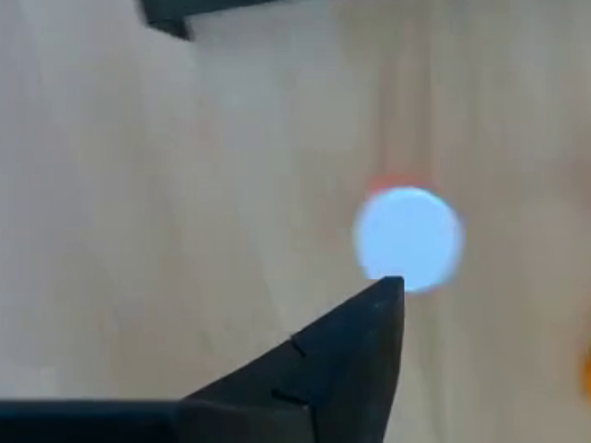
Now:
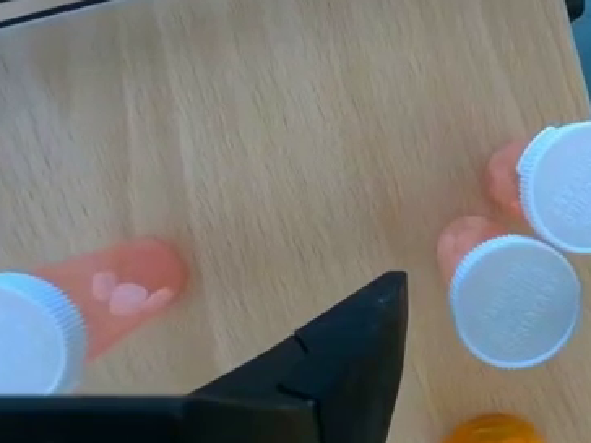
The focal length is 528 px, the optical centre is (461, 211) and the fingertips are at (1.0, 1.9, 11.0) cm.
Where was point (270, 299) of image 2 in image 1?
[485, 225]
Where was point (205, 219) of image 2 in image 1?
[444, 160]
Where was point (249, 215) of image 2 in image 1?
[477, 159]
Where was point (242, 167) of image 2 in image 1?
[477, 123]
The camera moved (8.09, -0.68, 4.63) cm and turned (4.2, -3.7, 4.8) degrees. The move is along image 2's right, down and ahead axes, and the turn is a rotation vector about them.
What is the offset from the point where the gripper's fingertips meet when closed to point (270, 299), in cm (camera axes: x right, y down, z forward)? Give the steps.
In image 1: (485, 225)
Lens distortion: small
With the camera's turn undone = (485, 225) rotated by (-4.2, 3.7, -4.8) degrees = (522, 260)
Disparity in x = 522 - 270 = 252 px
Pixels from centre = 522 - 461 = 61 px
Depth = (focal length · move right - pixels from centre · move ahead) / disparity = (528 · 8.09 - 61 · 4.63) / 252 = (4271.52 - 282.43) / 252 = 3989.09 / 252 = 15.8 cm
Right of the camera = (x - centre x) · depth / focal length = (270 - 461) · 15.8 / 528 = -5.7 cm
Down from the camera = (y - centre y) · depth / focal length = (299 - 211) · 15.8 / 528 = 2.6 cm
Offset = (right, down, depth) - fingertips = (-5.7, 2.6, 15.8) - (1.0, 1.9, 11.0) = (-6.7, 0.7, 4.8) cm
Would closing now pinch that exact spot? no
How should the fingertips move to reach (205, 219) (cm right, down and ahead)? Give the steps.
In image 1: (444, 160)
Lens distortion: small
With the camera's turn undone = (444, 160) rotated by (-4.2, 3.7, -4.8) degrees = (476, 199)
Disparity in x = 476 - 205 = 271 px
Pixels from centre = 476 - 461 = 15 px
Depth = (focal length · move right - pixels from centre · move ahead) / disparity = (528 · 8.09 - 15 · 4.63) / 271 = (4271.52 - 69.45) / 271 = 4202.07 / 271 = 15.5 cm
Right of the camera = (x - centre x) · depth / focal length = (205 - 461) · 15.5 / 528 = -7.5 cm
Down from the camera = (y - centre y) · depth / focal length = (219 - 211) · 15.5 / 528 = 0.2 cm
Offset = (right, down, depth) - fingertips = (-7.5, 0.2, 15.5) - (1.0, 1.9, 11.0) = (-8.5, -1.7, 4.5) cm
Would closing now pinch that exact spot? no
